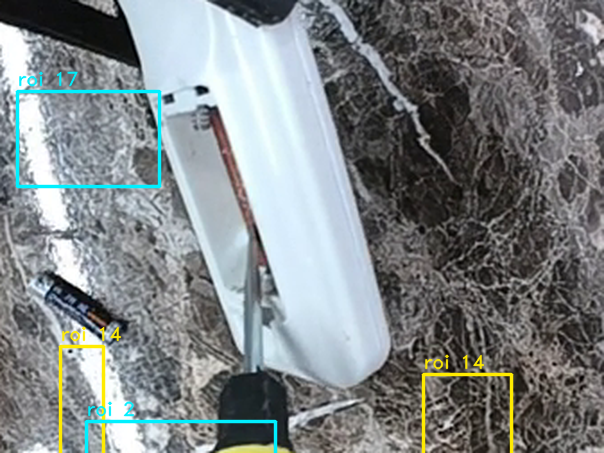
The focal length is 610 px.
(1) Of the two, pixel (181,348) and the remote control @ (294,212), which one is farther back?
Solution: The more distant is pixel (181,348).
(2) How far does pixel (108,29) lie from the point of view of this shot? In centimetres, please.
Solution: Approximately 14.3 cm.
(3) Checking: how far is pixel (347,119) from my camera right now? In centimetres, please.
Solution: Around 24.3 cm.
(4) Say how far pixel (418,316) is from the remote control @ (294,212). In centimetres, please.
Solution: Around 13.3 cm.
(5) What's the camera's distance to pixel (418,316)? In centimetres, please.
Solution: I'd say 24.3 cm.
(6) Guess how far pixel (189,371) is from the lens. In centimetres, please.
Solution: Roughly 24.0 cm from the viewpoint.
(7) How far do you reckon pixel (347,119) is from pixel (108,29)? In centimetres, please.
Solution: It comes to 12.0 cm.
